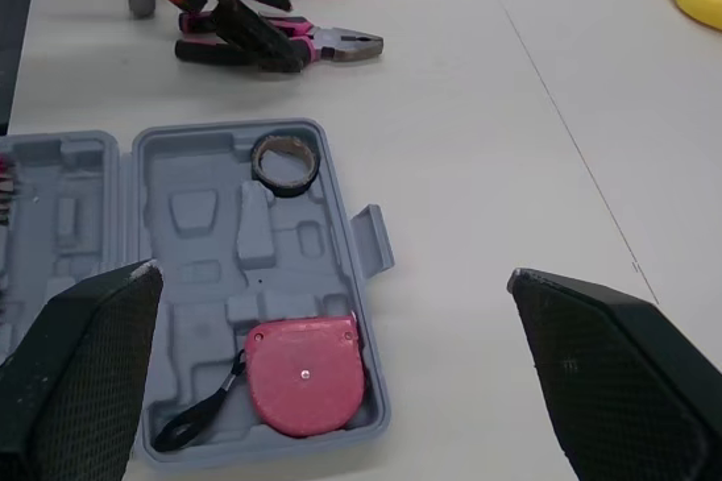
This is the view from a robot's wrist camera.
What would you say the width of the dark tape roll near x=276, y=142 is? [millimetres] 41 mm
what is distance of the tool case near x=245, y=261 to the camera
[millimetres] 283 mm
